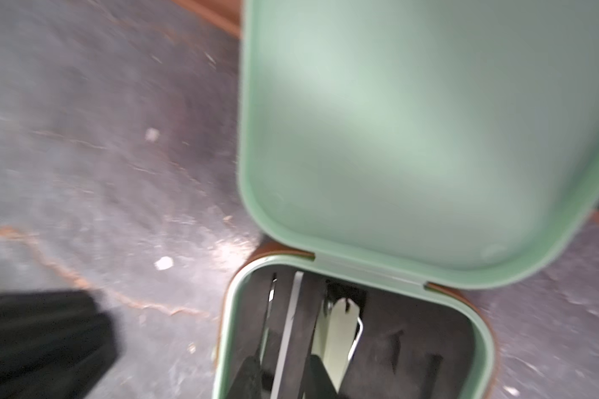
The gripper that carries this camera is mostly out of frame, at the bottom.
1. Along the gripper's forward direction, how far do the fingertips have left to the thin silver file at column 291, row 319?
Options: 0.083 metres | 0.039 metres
0.039 metres
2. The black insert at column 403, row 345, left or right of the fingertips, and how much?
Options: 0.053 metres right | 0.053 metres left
0.053 metres right
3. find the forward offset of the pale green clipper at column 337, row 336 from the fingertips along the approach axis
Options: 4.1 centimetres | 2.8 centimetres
2.8 centimetres
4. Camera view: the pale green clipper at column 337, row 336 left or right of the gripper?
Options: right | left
right
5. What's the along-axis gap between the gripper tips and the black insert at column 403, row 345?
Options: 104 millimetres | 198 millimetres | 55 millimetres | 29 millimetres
29 millimetres
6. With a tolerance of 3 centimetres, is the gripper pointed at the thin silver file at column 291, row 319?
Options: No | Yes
Yes
